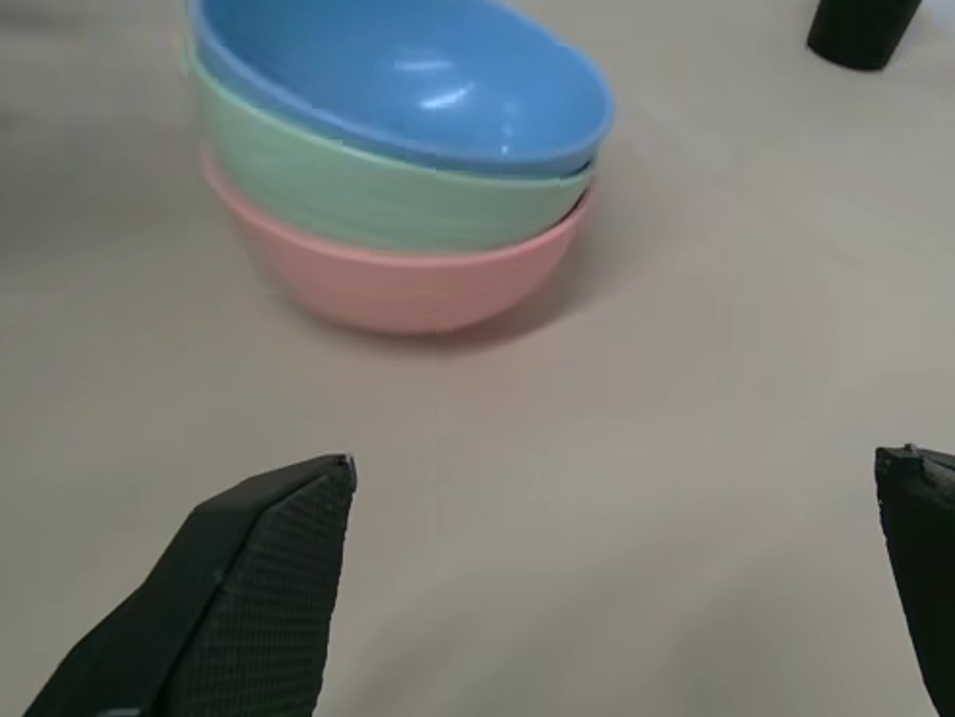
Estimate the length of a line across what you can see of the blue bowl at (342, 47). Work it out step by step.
Actual span: about 13.4 cm
Edges: (190, 5), (611, 122)
Span in pixels = sqrt((611 - 190)^2 + (122 - 5)^2) = 437 px
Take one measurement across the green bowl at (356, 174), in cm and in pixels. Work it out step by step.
Actual span: about 10.9 cm
Edges: (205, 133), (549, 227)
Span in pixels = sqrt((549 - 205)^2 + (227 - 133)^2) = 357 px
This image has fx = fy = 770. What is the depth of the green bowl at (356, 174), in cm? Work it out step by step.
Depth = focal length * actual span / span in pixels = 770 * 10.9 / 357 = 23.5 cm
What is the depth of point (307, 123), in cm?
20.7
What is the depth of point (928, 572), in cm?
8.6
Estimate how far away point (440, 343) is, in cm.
28.8
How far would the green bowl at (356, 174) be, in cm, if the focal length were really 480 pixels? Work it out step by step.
Depth = focal length * actual span / span in pixels = 480 * 10.9 / 357 = 14.7 cm
